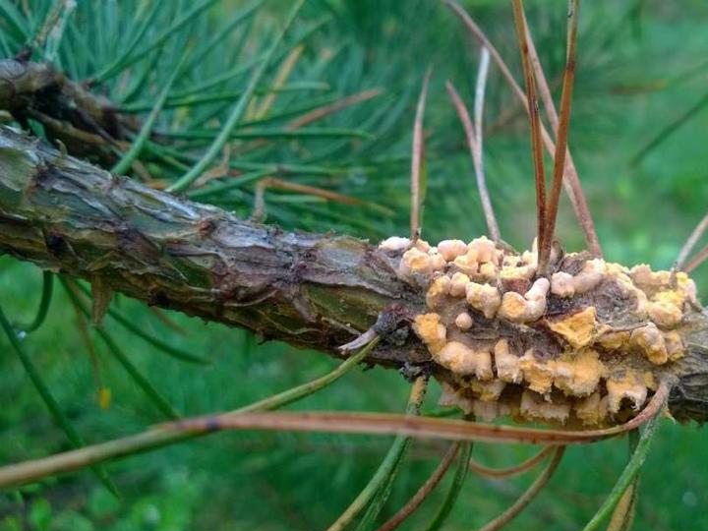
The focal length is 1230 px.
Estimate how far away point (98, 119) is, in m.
0.184
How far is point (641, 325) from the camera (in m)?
0.150
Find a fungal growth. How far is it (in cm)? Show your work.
Location: (542, 330)
Edge pixels: (379, 249), (680, 355)
Size in pixels = sqrt((680 - 379)^2 + (355 - 249)^2) = 319 px
Physical size: about 3.9 cm
Depth = focal length * physical size / size in pixels = 1230 * 3.9 / 319 = 15.0 cm
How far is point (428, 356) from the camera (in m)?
0.150
